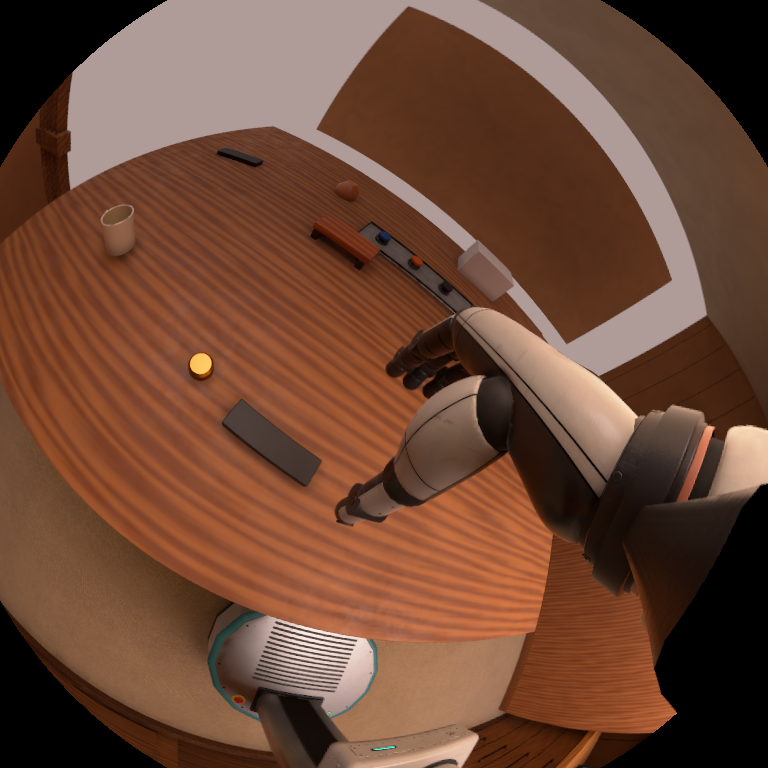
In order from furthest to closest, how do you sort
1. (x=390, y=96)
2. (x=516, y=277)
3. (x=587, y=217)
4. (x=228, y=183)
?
(x=516, y=277) > (x=587, y=217) > (x=390, y=96) > (x=228, y=183)

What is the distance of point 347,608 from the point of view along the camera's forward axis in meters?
0.322

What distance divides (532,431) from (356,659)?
3.722ft

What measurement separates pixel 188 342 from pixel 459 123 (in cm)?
452.5

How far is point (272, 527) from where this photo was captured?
1.076ft

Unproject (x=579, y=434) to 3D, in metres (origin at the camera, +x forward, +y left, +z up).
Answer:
(0.063, -0.058, -0.015)

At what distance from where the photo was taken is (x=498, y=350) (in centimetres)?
10.8

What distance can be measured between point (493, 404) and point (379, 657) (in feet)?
5.039

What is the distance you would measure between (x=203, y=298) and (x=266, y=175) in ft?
1.929

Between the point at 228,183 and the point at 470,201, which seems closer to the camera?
the point at 228,183

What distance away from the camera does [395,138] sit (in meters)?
2.898

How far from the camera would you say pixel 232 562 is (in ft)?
0.893

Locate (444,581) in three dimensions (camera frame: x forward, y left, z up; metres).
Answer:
(0.431, -0.124, -0.405)

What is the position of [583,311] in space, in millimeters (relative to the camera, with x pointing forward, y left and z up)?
(4012, -3872, 1407)

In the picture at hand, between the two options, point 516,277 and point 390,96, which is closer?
point 390,96

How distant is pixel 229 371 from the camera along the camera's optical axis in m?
0.384

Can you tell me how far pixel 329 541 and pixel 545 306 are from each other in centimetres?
536.2

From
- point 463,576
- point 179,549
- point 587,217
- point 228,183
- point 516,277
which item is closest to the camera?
point 179,549

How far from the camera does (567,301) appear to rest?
13.217 feet

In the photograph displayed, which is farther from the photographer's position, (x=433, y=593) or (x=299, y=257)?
(x=299, y=257)

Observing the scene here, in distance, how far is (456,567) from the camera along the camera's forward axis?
45.9 cm

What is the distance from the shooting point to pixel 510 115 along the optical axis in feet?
6.783

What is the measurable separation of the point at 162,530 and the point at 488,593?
67.9cm
